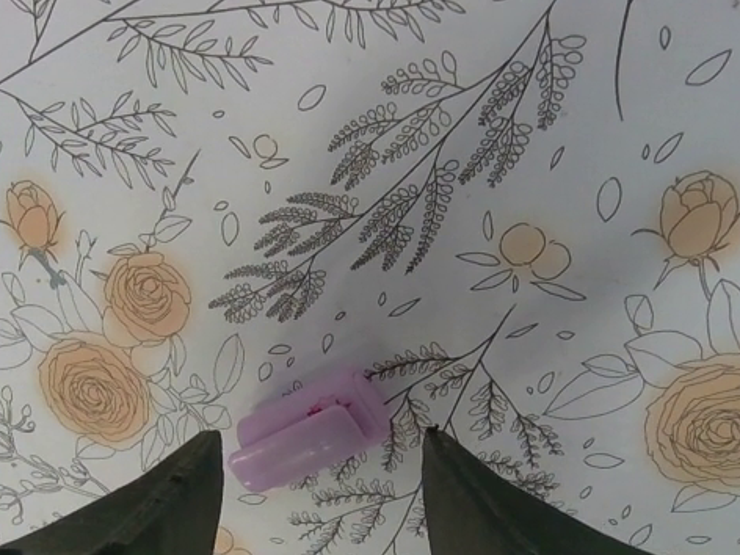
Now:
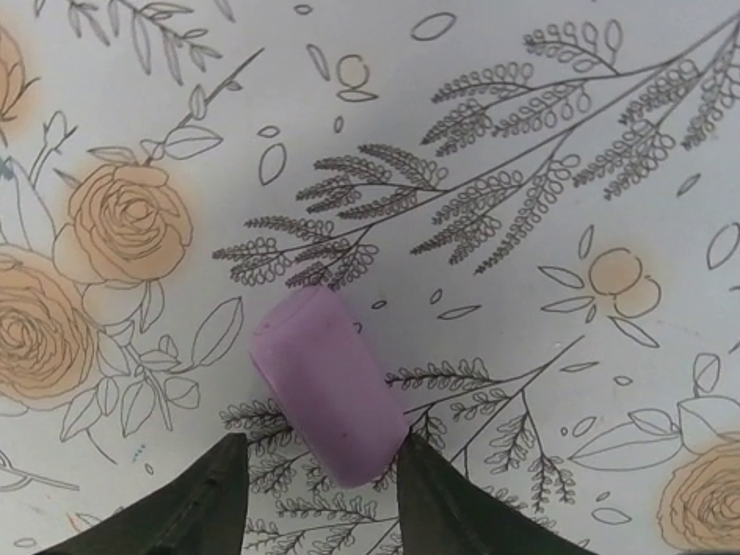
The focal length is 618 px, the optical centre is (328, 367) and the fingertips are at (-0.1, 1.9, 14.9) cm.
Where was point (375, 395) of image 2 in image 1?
[360, 390]
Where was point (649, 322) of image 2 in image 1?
[569, 279]
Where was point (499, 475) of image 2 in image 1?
[487, 440]
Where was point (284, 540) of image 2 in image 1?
[328, 527]
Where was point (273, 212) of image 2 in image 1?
[241, 263]
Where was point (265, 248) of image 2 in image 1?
[244, 292]
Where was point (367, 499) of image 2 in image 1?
[383, 480]
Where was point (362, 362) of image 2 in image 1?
[342, 365]
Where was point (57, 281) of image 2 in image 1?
[110, 350]
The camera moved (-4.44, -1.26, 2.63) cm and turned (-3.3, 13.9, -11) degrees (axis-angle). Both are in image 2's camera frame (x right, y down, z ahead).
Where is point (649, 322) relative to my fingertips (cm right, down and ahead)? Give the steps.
In image 1: (569, 279)
Lens distortion: small
Corrected for the turn = (569, 279) rotated by (3.3, -13.9, 11) degrees = (425, 280)
Parallax in x = 425 - 649 = -224 px
Pixels from centre = 425 - 328 = 97 px
Depth = (focal length * move right - pixels from centre * move ahead) / parallax = (618 * (-4.44) - 97 * 2.63) / (-224) = (-2743.92 - 255.11) / (-224) = -2999.03 / (-224) = 13.4 cm
Right of the camera = (x - centre x) * depth / focal length = (649 - 328) * 13.4 / 618 = 7.0 cm
Down from the camera = (y - centre y) * depth / focal length = (322 - 367) * 13.4 / 618 = -1.0 cm
Offset = (right, down, depth) - fingertips = (7.0, -1.0, 13.4) - (-0.1, 1.9, 14.9) = (7.1, -2.9, -1.5) cm
If I closed now, would that point be between the fingertips? no
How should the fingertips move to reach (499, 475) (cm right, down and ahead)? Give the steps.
In image 1: (487, 440)
Lens distortion: small
Corrected for the turn = (487, 440) rotated by (3.3, -13.9, 11) degrees = (321, 416)
Parallax in x = 321 - 499 = -178 px
Pixels from centre = 321 - 328 = -7 px
Depth = (focal length * move right - pixels from centre * move ahead) / parallax = (618 * (-4.44) - (-7) * 2.63) / (-178) = (-2743.92 - (-18.41)) / (-178) = -2725.51 / (-178) = 15.3 cm
Right of the camera = (x - centre x) * depth / focal length = (499 - 328) * 15.3 / 618 = 4.2 cm
Down from the camera = (y - centre y) * depth / focal length = (475 - 367) * 15.3 / 618 = 2.7 cm
Offset = (right, down, depth) - fingertips = (4.2, 2.7, 15.3) - (-0.1, 1.9, 14.9) = (4.3, 0.8, 0.4) cm
If I closed now, would that point be between the fingertips? maybe
